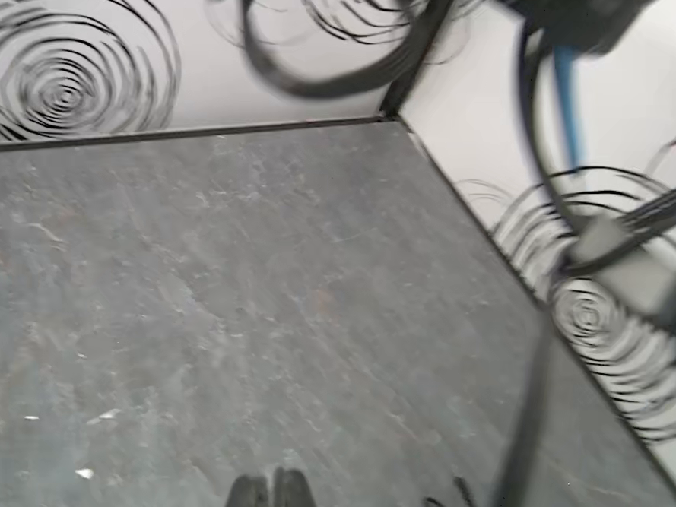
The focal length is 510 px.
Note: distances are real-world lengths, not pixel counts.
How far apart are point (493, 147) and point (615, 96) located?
0.583 ft

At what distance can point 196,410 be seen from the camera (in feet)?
1.551

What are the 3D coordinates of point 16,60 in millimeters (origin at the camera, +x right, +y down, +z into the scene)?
(-387, -217, 548)

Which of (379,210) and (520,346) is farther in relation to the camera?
(379,210)

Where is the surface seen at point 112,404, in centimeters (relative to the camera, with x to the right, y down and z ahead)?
(-20.4, 12.6, 44.7)

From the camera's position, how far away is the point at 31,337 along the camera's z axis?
0.450 meters

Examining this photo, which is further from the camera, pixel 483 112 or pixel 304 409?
pixel 483 112

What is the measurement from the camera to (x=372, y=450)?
1.701 ft

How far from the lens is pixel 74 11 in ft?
1.775

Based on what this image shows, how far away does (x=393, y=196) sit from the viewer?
75.4cm

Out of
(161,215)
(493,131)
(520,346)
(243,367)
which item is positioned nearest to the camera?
(243,367)

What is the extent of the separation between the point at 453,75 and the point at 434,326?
0.410 metres

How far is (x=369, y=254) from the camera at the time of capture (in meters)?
0.669

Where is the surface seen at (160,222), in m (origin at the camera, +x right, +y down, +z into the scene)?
(-0.211, -0.035, 0.578)

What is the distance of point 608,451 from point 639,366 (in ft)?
0.377

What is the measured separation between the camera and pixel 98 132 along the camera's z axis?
0.679 m

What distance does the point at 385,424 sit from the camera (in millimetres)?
539

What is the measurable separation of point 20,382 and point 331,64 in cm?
60.0

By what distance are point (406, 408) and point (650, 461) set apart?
0.290m

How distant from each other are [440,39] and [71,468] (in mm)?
768

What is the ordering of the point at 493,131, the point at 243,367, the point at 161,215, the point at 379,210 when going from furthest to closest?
the point at 493,131, the point at 379,210, the point at 161,215, the point at 243,367

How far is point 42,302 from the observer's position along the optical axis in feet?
1.548

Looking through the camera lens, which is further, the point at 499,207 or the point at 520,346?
the point at 499,207
